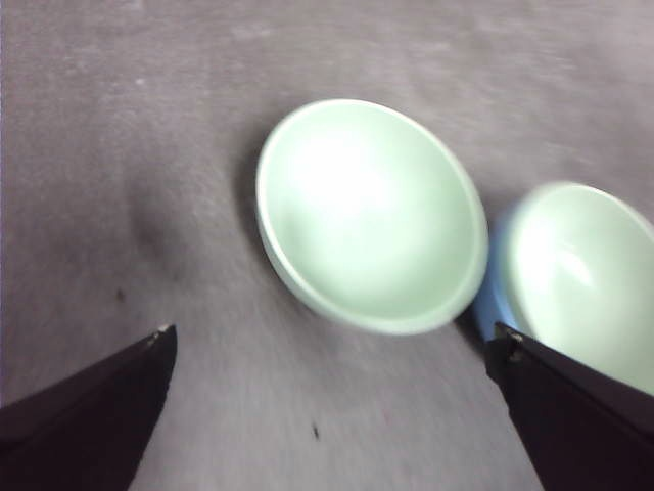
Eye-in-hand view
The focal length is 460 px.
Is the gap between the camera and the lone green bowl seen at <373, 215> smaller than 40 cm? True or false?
True
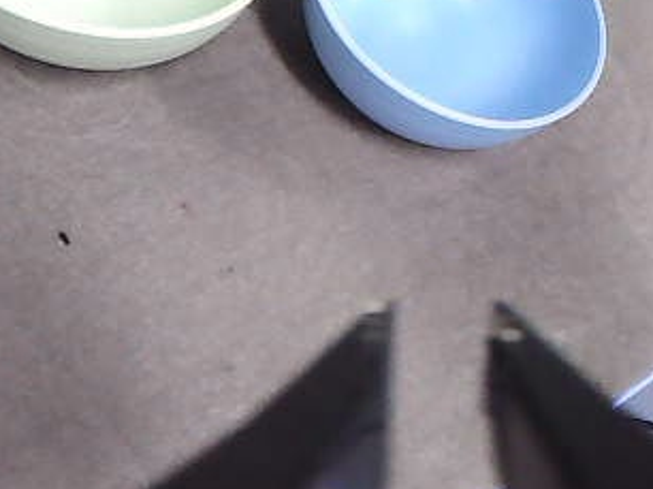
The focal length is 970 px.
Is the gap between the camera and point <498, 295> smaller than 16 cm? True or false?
False
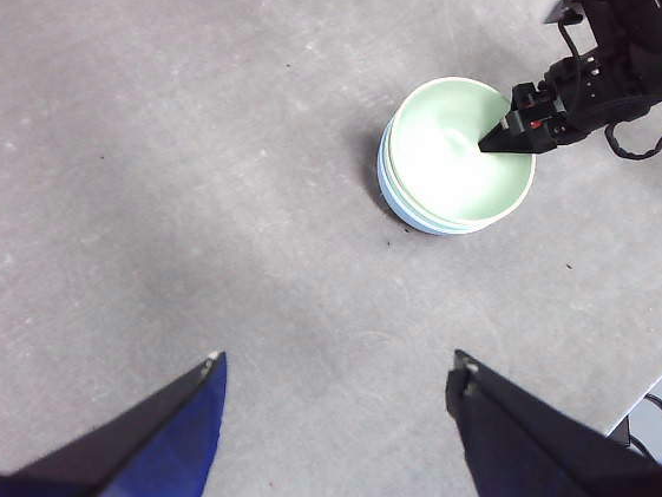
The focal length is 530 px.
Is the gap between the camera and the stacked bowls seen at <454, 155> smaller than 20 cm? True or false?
False
